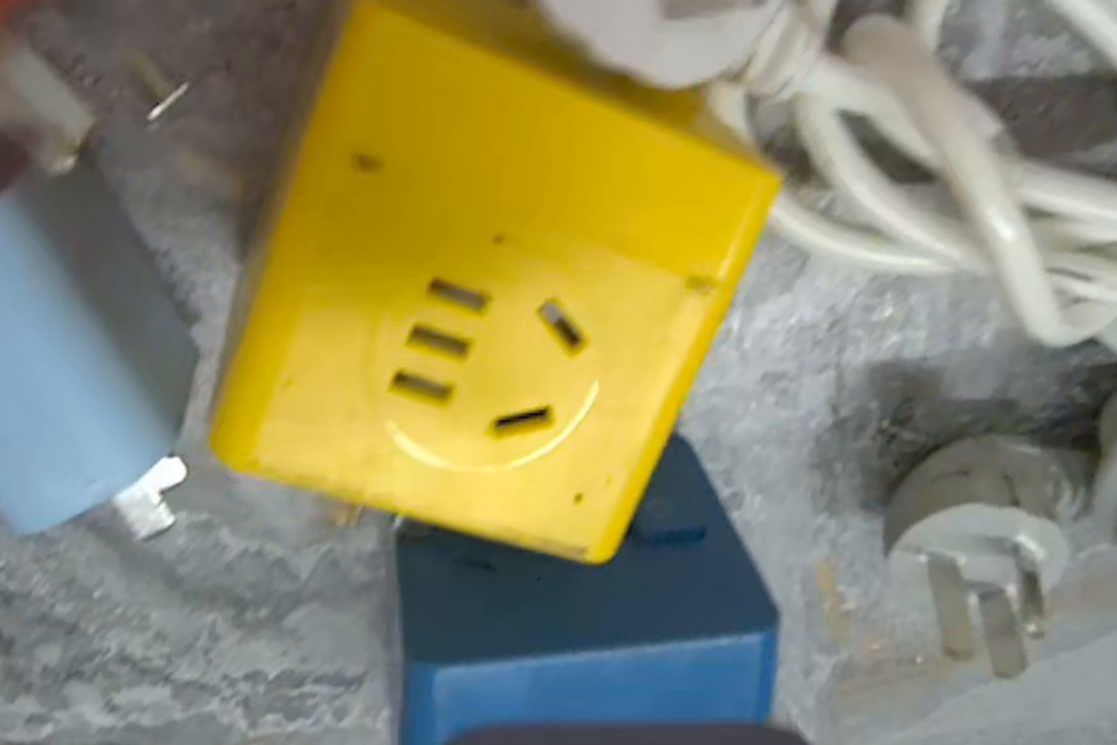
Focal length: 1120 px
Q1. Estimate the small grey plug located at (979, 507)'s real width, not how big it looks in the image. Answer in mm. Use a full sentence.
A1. The width across the small grey plug located at (979, 507) works out to 36mm.

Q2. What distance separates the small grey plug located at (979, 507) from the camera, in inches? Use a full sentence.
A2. The small grey plug located at (979, 507) sits 8.4in from the camera.

